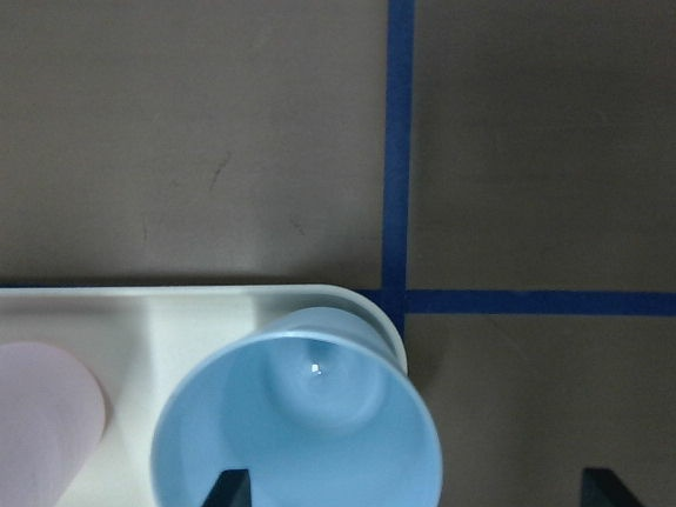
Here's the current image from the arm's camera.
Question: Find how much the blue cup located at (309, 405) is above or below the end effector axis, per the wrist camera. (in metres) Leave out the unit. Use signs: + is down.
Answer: -0.002

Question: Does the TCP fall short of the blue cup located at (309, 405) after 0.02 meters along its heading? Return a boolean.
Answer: true

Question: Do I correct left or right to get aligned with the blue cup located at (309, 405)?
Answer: left

